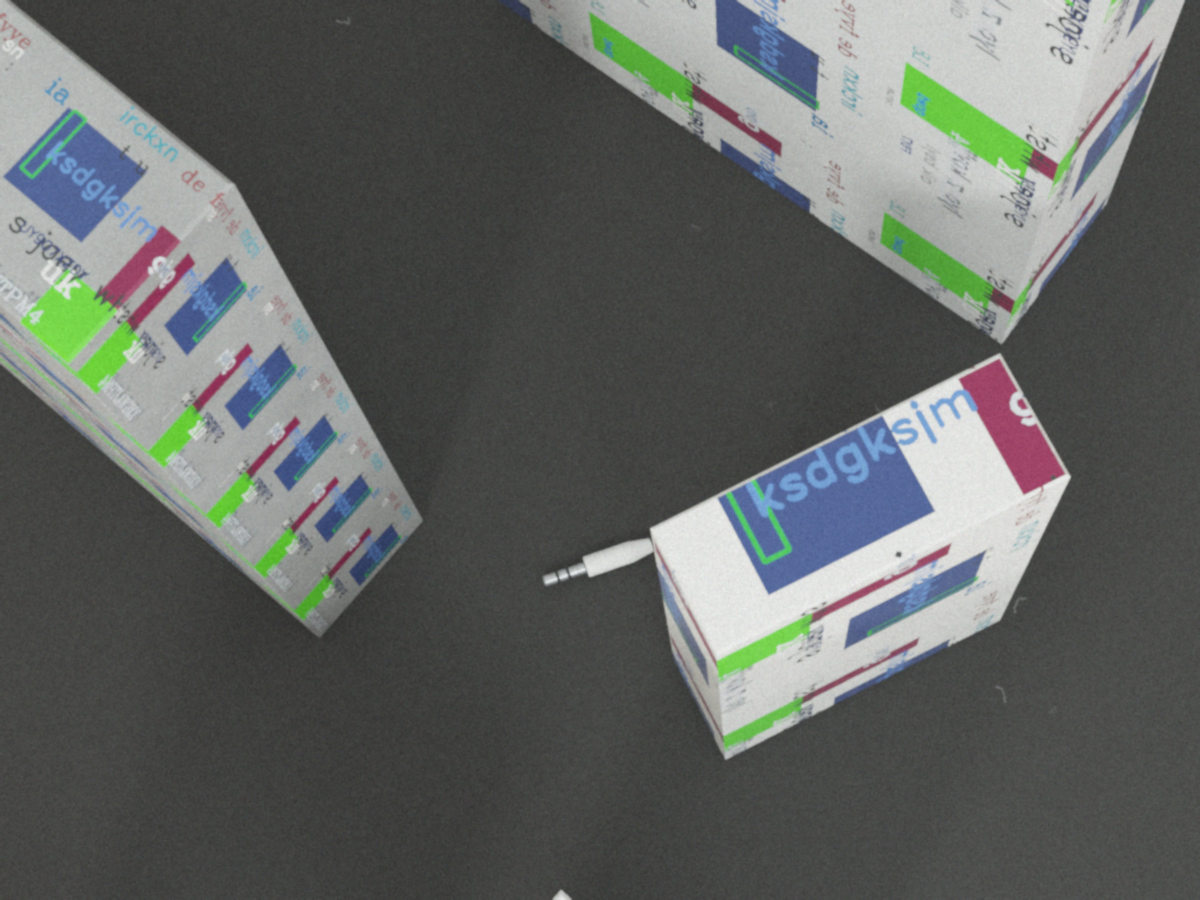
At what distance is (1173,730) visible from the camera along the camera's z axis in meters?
0.764

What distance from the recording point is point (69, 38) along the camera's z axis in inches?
33.23

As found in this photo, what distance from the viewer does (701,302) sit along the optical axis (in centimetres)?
80.7

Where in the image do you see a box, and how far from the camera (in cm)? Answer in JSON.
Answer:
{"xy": [857, 554], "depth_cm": 59.8}

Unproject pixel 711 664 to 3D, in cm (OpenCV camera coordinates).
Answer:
(2.8, 5.3, 62.6)

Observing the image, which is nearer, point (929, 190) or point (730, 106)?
point (929, 190)

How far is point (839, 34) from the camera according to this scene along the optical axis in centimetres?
66.9

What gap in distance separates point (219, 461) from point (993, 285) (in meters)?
0.262

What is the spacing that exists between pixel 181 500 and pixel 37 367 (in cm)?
6.1

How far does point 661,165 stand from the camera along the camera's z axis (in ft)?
2.690

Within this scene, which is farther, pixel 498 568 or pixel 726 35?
pixel 498 568

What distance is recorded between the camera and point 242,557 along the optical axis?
69.0 cm

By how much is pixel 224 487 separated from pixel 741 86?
0.222 meters

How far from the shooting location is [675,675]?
77.7 cm

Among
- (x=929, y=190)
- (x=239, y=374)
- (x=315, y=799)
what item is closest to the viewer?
(x=239, y=374)

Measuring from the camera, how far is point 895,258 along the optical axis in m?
0.794

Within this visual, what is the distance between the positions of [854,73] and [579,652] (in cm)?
20.5

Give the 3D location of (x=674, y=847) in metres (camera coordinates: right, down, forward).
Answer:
(0.023, 0.120, 0.764)
